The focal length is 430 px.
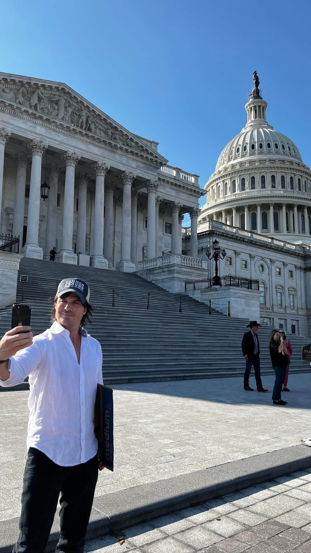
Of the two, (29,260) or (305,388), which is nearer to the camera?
(305,388)

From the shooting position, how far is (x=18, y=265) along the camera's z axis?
2092 centimetres

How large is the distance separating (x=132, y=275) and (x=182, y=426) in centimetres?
2810

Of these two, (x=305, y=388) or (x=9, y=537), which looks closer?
(x=9, y=537)

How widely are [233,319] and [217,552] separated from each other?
24510 mm

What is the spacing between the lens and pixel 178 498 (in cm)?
420

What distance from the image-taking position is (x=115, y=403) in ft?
32.6

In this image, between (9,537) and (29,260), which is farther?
(29,260)

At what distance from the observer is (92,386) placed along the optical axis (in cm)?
296

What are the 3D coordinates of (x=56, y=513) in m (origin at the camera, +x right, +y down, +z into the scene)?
(-0.92, 2.19, 4.01)

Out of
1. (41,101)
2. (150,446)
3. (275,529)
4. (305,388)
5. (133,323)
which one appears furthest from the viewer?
(41,101)

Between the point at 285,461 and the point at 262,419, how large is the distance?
2919 millimetres

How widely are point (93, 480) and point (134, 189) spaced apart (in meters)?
41.7

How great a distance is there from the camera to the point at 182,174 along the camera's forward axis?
156 feet

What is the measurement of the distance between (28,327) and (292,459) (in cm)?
444

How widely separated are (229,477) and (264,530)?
1028 mm

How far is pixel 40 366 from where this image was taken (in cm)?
279

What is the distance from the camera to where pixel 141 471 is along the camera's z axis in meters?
5.04

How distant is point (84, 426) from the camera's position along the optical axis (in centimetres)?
281

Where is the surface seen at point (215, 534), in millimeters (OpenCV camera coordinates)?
(509, 2179, 3656)

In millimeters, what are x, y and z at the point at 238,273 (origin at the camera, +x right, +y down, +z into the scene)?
(11684, -467, 61125)

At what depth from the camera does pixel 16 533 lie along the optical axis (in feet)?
11.1

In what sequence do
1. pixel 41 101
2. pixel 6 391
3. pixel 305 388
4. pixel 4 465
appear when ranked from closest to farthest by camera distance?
pixel 4 465 < pixel 6 391 < pixel 305 388 < pixel 41 101
